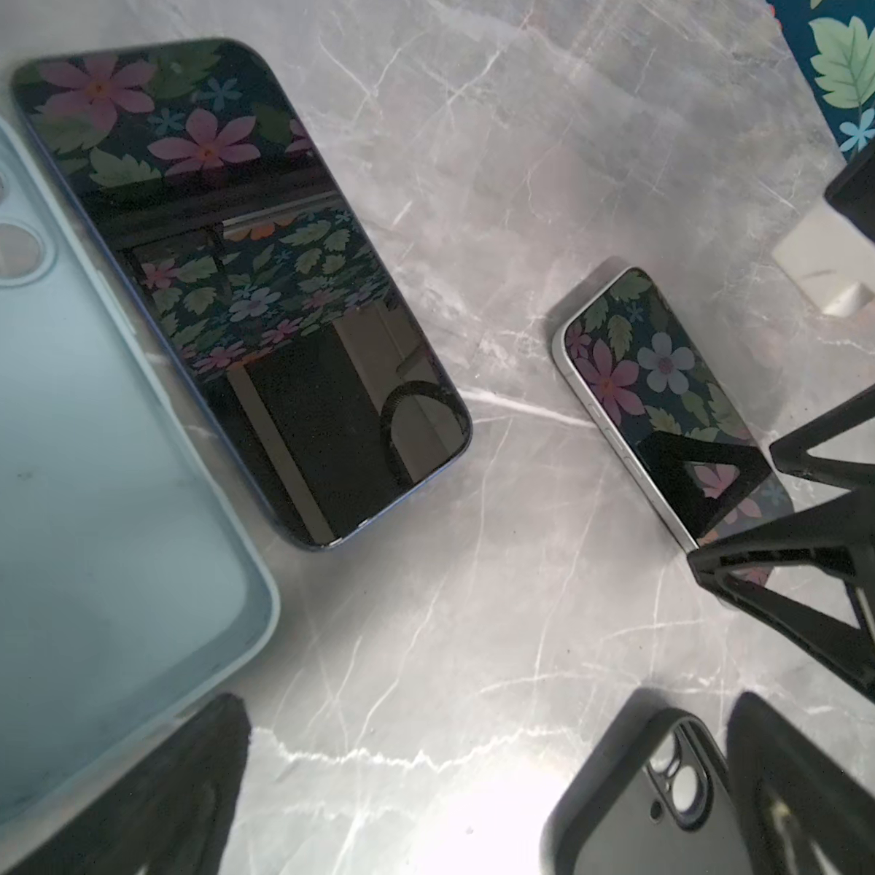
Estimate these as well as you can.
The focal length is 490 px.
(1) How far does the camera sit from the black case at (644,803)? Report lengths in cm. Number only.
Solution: 18.0
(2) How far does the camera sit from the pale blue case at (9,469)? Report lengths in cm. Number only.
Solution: 11.8
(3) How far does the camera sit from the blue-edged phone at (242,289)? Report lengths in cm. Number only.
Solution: 14.6
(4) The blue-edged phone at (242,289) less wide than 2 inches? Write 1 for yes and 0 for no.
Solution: 0
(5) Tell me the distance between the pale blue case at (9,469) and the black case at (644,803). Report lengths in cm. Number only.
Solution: 22.0
